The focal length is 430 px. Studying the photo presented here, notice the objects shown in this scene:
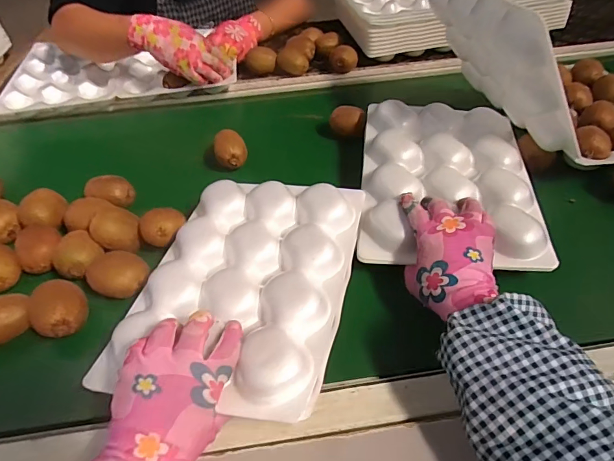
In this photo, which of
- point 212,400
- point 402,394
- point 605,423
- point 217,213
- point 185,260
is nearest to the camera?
point 605,423

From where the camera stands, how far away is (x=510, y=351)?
323 millimetres

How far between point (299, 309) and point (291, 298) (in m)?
0.015

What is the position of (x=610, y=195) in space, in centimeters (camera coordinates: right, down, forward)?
(40.6, -4.7, 54.9)

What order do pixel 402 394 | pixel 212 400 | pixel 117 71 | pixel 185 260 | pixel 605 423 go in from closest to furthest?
pixel 605 423, pixel 212 400, pixel 402 394, pixel 185 260, pixel 117 71

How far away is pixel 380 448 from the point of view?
0.350m

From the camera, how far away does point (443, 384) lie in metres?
0.384

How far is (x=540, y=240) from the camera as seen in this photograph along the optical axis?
1.499ft

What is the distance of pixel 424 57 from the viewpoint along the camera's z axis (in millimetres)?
895

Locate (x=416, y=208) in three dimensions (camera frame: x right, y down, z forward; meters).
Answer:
(0.121, -0.025, 0.462)

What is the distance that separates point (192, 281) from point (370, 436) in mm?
237

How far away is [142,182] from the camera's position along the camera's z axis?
99.9 centimetres

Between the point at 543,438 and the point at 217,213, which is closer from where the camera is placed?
the point at 543,438

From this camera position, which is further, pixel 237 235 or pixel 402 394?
pixel 237 235

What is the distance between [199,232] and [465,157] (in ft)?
1.169

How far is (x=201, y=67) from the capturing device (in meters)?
0.774

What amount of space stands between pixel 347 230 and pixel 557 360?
0.249m

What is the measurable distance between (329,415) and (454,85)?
0.639 metres

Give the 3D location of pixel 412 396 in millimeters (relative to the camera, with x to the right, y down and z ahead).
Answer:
(97, 152, 385)

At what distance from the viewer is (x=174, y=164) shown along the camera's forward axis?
3.152 ft

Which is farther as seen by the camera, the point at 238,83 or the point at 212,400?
the point at 238,83

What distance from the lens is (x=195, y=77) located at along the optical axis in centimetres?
78.2
